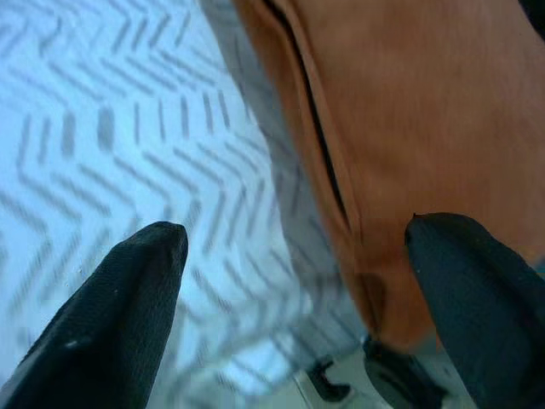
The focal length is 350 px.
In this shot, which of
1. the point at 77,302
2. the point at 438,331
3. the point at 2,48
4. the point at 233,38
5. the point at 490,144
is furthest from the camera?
the point at 233,38

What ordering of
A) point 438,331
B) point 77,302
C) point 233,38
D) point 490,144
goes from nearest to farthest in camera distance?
1. point 77,302
2. point 438,331
3. point 490,144
4. point 233,38

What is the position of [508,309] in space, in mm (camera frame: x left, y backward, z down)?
(-42, -62, 19)

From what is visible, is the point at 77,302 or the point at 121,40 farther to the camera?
the point at 121,40

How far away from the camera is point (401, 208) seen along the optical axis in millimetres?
133

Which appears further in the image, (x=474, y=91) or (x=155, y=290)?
(x=474, y=91)

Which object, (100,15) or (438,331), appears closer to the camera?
(438,331)

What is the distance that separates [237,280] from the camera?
0.20 metres

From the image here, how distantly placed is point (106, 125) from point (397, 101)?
0.16 metres

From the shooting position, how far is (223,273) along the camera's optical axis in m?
0.20

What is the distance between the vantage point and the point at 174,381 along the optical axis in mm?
176

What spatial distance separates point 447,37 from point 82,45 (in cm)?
20.9

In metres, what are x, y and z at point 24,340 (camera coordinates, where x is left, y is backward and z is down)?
(0.111, -0.152, 0.060)

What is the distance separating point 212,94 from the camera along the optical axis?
23.5cm

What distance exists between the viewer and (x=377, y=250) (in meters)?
0.13

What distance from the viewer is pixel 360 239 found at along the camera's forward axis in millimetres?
133

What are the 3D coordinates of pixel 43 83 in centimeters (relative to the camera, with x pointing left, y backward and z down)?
(13.3, -19.7, -6.9)

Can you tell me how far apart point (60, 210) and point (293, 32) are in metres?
0.14

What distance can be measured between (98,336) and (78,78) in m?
0.20

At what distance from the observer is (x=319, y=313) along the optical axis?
0.722ft

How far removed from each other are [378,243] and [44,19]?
23.8 cm

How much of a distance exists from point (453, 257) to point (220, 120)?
182 millimetres

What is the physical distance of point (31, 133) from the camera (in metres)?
0.18
